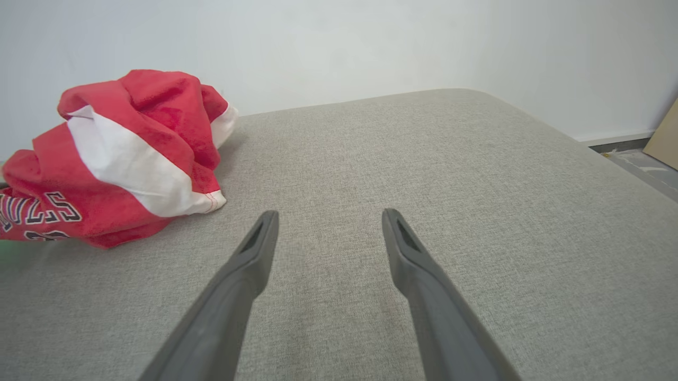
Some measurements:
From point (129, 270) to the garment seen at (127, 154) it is 0.09 m.
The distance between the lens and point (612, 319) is 0.14 m.
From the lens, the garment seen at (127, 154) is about 0.16 m away.
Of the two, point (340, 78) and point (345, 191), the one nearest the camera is point (345, 191).
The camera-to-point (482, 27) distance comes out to 0.54 m.
